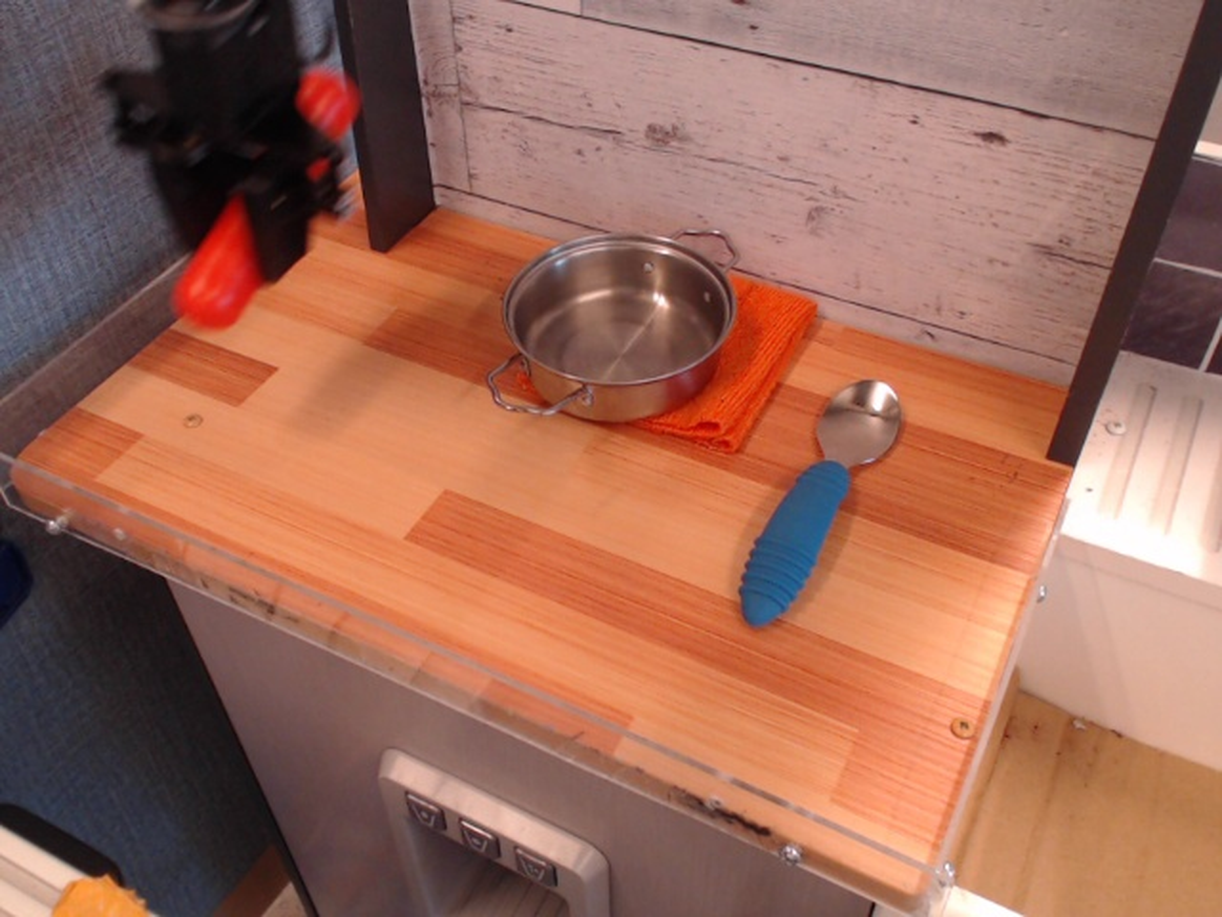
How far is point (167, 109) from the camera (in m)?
0.418
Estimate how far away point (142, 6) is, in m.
0.377
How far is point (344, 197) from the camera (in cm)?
42.3
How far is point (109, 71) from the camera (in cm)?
43.1
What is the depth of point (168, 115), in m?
0.417
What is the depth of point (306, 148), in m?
0.408
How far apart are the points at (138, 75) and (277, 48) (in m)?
0.058
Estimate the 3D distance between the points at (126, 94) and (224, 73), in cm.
5.4
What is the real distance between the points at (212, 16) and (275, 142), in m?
0.047
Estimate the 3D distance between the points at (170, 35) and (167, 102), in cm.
3.7
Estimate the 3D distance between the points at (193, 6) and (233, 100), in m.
0.034
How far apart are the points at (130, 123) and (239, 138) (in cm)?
6.2
